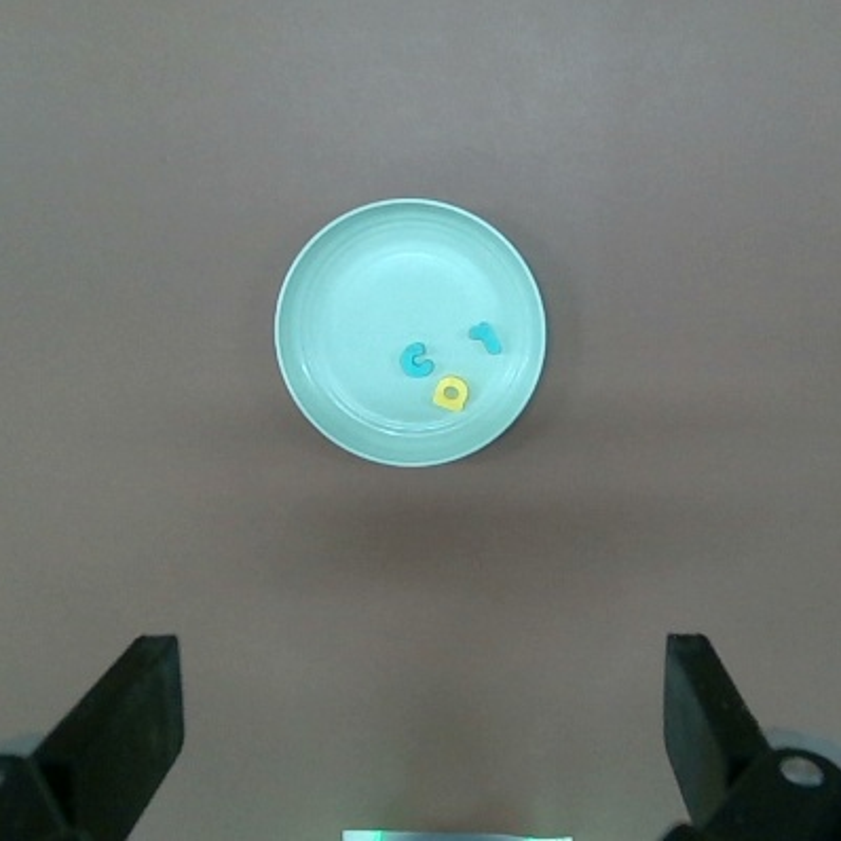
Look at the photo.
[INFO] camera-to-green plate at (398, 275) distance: 612mm
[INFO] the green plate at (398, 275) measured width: 198mm
